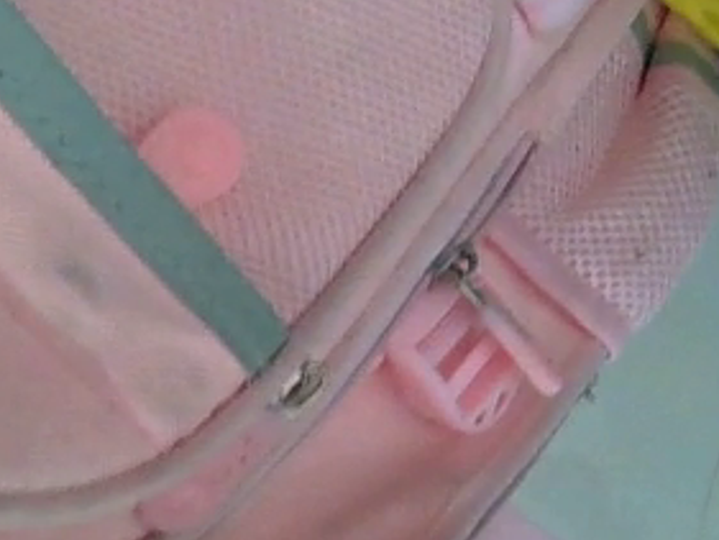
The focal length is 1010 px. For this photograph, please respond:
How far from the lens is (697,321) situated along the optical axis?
0.358m

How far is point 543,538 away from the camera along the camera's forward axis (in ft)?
1.014

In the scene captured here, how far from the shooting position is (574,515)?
31.8 centimetres

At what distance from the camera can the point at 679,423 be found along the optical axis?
352mm

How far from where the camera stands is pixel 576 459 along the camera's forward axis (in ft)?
1.047
